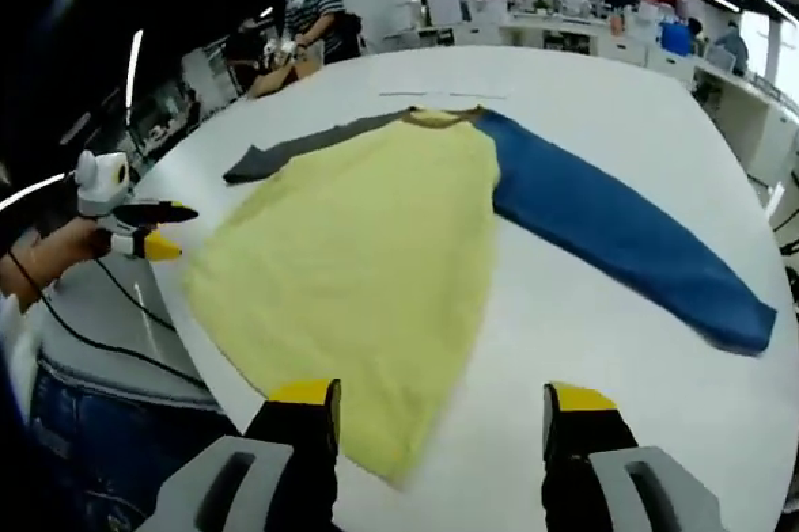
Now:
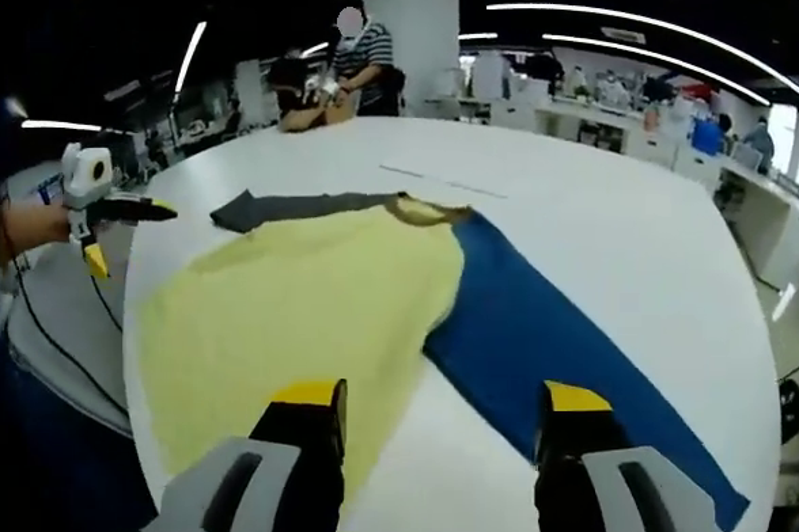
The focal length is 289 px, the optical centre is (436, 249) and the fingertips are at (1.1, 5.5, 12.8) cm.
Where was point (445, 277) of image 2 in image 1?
[483, 160]
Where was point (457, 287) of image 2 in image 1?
[497, 164]
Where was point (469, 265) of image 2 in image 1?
[500, 147]
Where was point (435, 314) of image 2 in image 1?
[489, 187]
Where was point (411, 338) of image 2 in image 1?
[477, 213]
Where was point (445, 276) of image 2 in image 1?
[482, 159]
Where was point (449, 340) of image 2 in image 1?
[510, 202]
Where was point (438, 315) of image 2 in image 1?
[492, 187]
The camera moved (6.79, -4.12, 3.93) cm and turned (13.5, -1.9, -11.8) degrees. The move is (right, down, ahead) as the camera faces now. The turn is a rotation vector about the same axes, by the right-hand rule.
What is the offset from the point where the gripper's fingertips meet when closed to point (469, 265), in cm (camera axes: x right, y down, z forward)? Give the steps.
Same point in image 1: (500, 147)
Lens distortion: too large to triangulate
Depth by eye: about 29.6 cm
Right of the camera = (x - centre x) * depth / focal length = (469 - 436) * 29.6 / 289 = 3.4 cm
Down from the camera = (y - centre y) * depth / focal length = (265 - 249) * 29.6 / 289 = 1.6 cm
Offset = (right, down, depth) - fingertips = (3.4, 1.6, 29.6) - (1.1, 5.5, 12.8) = (2.3, -3.9, 16.8) cm
Between the fingers? no
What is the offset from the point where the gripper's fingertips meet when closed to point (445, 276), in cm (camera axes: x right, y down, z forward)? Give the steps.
Same point in image 1: (482, 159)
Lens distortion: too large to triangulate
Depth by eye: about 27.6 cm
Right of the camera = (x - centre x) * depth / focal length = (445 - 436) * 27.6 / 289 = 0.9 cm
Down from the camera = (y - centre y) * depth / focal length = (276 - 249) * 27.6 / 289 = 2.6 cm
Offset = (right, down, depth) - fingertips = (0.9, 2.6, 27.6) - (1.1, 5.5, 12.8) = (-0.2, -2.9, 14.8) cm
Between the fingers? no
